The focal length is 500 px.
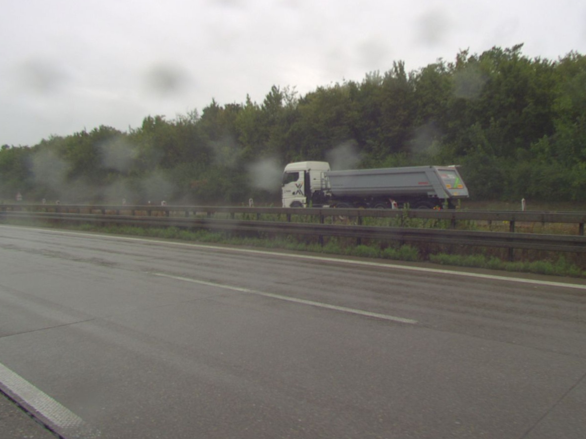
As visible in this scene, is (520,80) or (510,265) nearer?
(510,265)

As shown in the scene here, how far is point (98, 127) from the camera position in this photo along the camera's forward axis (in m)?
80.1

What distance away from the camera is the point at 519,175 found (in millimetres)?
33282

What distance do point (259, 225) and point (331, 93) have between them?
1358 inches

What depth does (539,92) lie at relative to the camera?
3525cm

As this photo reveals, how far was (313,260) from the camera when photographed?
10.6 metres

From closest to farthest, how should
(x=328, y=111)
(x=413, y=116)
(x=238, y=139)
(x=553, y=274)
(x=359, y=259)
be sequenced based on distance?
(x=553, y=274)
(x=359, y=259)
(x=413, y=116)
(x=328, y=111)
(x=238, y=139)

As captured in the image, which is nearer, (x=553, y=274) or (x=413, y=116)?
(x=553, y=274)

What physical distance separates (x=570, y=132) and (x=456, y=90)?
9.35m

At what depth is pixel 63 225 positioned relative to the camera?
24.8 meters

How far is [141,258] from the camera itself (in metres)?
11.1

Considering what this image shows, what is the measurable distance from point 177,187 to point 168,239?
151ft

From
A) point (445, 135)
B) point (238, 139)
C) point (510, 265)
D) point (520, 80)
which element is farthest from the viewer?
point (238, 139)

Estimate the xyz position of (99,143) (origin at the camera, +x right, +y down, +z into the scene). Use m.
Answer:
(-30.62, -11.78, 79.61)

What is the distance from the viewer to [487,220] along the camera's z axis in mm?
11585

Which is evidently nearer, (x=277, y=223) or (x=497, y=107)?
(x=277, y=223)

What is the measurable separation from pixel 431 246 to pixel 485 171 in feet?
47.8

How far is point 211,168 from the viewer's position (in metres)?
61.2

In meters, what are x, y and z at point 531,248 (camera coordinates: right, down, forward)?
(4.87, 0.57, 9.99)

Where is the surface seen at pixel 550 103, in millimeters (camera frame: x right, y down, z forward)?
(18611, -8175, 34775)

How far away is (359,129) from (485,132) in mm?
15036

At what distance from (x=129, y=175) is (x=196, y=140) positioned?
16789mm

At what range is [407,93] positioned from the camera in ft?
145
